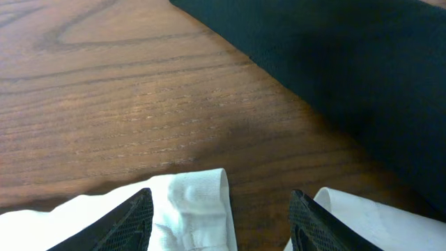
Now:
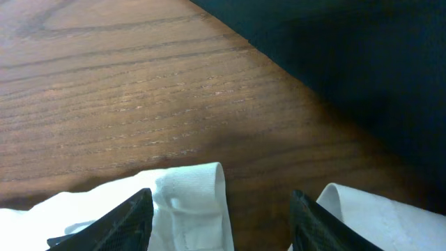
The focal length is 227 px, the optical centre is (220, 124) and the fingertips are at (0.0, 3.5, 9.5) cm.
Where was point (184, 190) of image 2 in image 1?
[192, 193]
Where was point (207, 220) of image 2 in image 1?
[212, 220]
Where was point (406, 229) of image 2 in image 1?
[387, 227]
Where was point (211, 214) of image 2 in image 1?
[216, 215]
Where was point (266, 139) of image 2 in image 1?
[266, 147]
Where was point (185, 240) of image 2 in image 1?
[193, 238]
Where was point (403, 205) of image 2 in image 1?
[385, 206]
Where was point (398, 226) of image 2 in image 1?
[380, 224]
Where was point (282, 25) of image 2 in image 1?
[281, 44]
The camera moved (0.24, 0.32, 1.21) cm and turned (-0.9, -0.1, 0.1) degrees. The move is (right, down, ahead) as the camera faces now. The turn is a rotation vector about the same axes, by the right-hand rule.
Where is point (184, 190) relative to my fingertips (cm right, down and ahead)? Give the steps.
In image 1: (192, 193)
Lens distortion: small
Without the rotation = (192, 193) rotated by (0.9, 0.1, -0.1) degrees = (193, 189)
Disparity in x = 193 - 184 = 9 px, too small to triangulate
Estimated depth ~ 9.7 cm
Right of the camera = (x - centre x) * depth / focal length = (184 - 220) * 9.7 / 227 = -1.5 cm
Down from the camera = (y - centre y) * depth / focal length = (190 - 124) * 9.7 / 227 = 2.8 cm
Offset = (right, down, depth) - fingertips = (-1.5, 2.8, 9.7) - (0.0, 3.5, 9.5) = (-1.5, -0.7, 0.2) cm
Is that point where the fingertips would close? yes
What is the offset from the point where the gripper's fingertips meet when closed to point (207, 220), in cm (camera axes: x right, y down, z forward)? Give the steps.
In image 1: (212, 220)
Lens distortion: small
Without the rotation = (212, 220) rotated by (0.9, 0.1, -0.1) degrees = (213, 216)
Disparity in x = 213 - 207 = 6 px, too small to triangulate
Estimated depth ~ 9.8 cm
Right of the camera = (x - centre x) * depth / focal length = (207 - 220) * 9.8 / 227 = -0.6 cm
Down from the camera = (y - centre y) * depth / focal length = (220 - 124) * 9.8 / 227 = 4.1 cm
Offset = (right, down, depth) - fingertips = (-0.6, 4.1, 9.8) - (0.0, 3.5, 9.5) = (-0.6, 0.6, 0.3) cm
Is that point where the fingertips would close? yes
